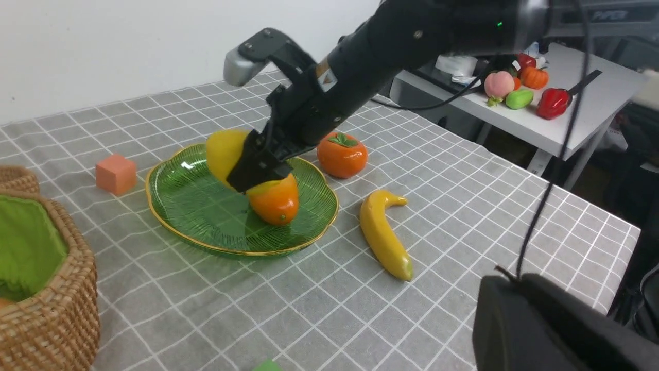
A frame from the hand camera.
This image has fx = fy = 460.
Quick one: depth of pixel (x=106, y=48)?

~76.8 cm

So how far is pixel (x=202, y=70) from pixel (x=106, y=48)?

~20.8 cm

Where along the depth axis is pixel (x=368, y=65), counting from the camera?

~39.2 cm

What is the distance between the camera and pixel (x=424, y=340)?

~54.2 cm

